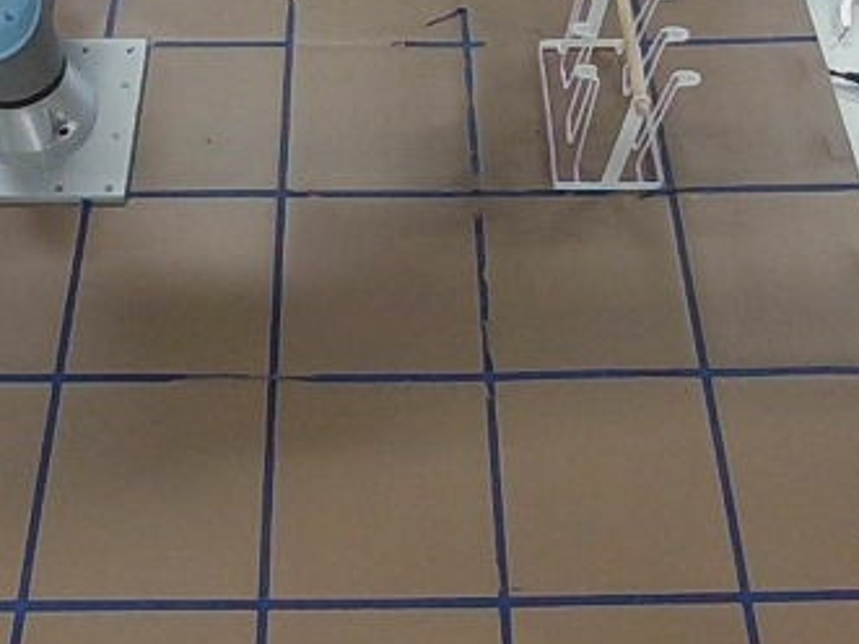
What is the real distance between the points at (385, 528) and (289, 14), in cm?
71.4
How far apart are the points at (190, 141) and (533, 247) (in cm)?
45.3
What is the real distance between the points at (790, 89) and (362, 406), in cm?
70.4
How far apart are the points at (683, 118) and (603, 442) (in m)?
0.453
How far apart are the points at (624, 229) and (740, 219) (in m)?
0.142
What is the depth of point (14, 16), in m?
1.027
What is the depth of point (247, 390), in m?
1.056
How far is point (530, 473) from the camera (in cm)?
100.6
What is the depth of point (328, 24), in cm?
131.3
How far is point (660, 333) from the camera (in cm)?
108.3
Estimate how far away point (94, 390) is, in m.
1.057
